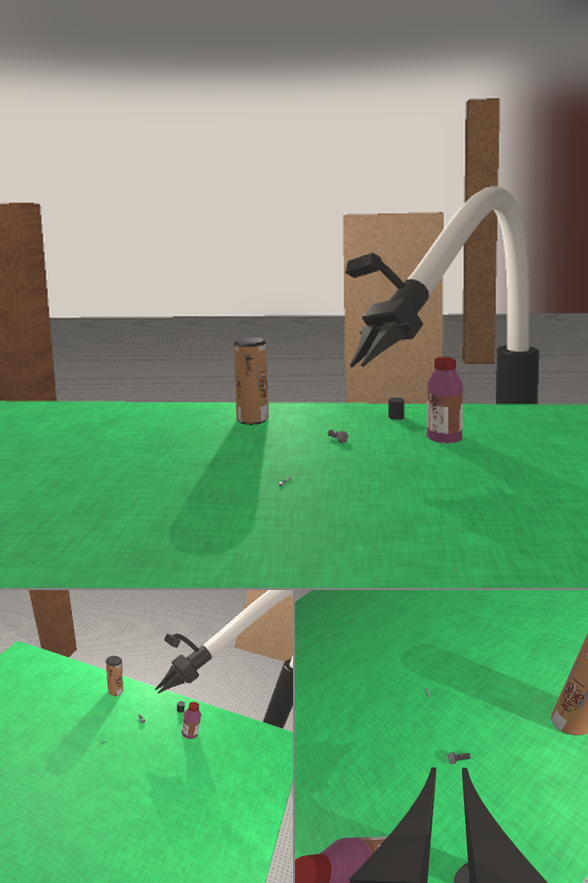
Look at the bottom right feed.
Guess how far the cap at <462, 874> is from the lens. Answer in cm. 16.6 centimetres
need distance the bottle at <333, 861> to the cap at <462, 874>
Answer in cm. 11.5 centimetres
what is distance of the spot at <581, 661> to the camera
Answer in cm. 15.5 centimetres
